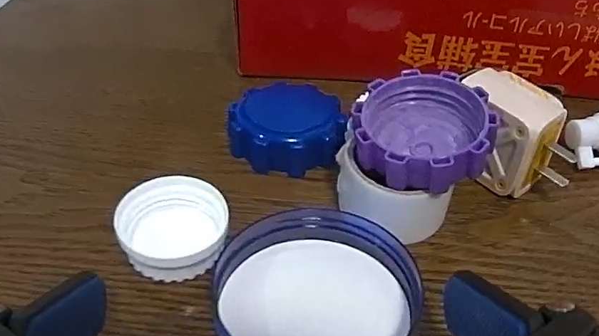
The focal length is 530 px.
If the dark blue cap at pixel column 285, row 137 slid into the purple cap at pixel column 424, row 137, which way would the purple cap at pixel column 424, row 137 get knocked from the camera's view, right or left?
right
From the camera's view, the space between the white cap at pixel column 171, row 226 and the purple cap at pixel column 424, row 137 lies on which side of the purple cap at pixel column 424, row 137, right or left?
left
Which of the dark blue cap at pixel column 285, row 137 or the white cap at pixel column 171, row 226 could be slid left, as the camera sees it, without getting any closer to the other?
the white cap
